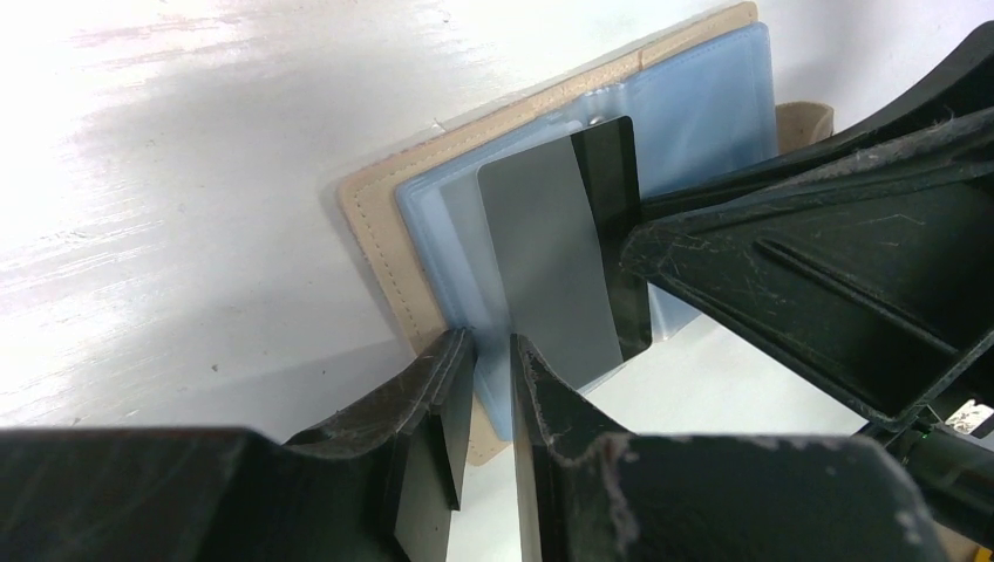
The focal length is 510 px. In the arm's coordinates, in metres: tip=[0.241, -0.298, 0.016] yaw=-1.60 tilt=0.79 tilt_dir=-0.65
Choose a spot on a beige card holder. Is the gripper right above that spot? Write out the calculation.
Beige card holder: pixel (367, 190)
Where the gripper would land: (481, 338)
Offset right in the picture ≈ -0.030 m
Offset up in the picture ≈ 0.045 m
Picture right, in the arm's axes = (cos(yaw), sin(yaw)) = (cos(-1.60), sin(-1.60)) = (-0.029, -1.000)
Picture up, in the arm's axes = (-sin(yaw), cos(yaw)) = (1.000, -0.029)
Move = offset right · picture right + offset up · picture up = -0.030 · (-0.029, -1.000) + 0.045 · (1.000, -0.029) = (0.046, 0.029) m
Target = tip + move = (0.241, -0.298) + (0.046, 0.029) = (0.287, -0.269) m
Length of the move = √(0.046² + 0.029²) = 0.054 m
Lined up (within 0.02 m)? 0.054 ≥ 0.02, so no
